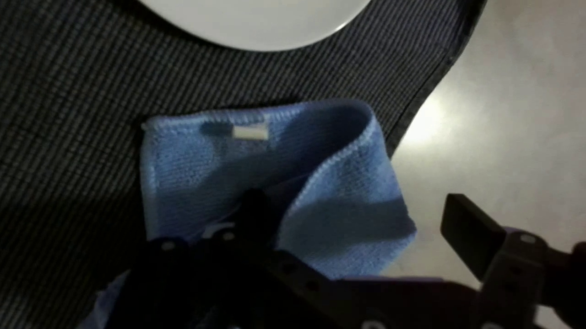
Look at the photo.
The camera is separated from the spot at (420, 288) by nine centimetres.
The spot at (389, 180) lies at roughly fifteen centimetres from the camera.
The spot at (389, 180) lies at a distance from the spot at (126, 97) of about twelve centimetres.
